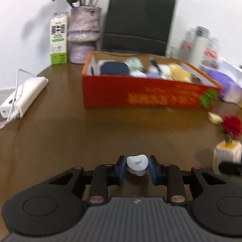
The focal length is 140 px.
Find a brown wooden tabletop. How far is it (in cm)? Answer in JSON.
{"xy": [102, 134], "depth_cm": 21.3}
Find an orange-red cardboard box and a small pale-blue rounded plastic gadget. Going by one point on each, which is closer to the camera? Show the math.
Orange-red cardboard box: at (148, 93), depth ≈ 26.1 cm
Small pale-blue rounded plastic gadget: at (137, 164), depth ≈ 14.0 cm
Depths: 14.0 < 26.1
Closer: small pale-blue rounded plastic gadget
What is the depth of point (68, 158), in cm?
16.7
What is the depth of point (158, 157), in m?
0.194
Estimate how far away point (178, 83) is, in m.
0.257
